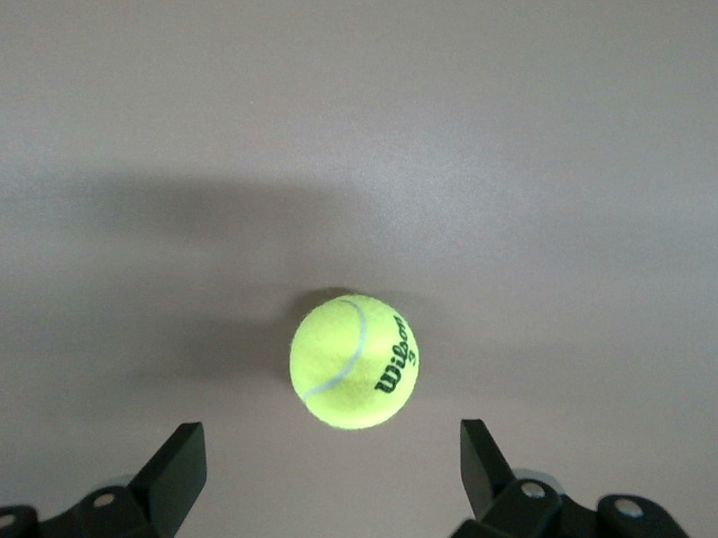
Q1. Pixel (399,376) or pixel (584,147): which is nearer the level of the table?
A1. Pixel (584,147).

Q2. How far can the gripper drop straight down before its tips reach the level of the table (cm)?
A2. Roughly 9.8 cm.

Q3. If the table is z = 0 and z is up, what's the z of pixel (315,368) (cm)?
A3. Roughly 5.0 cm.

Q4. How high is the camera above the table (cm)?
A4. Roughly 25.1 cm.

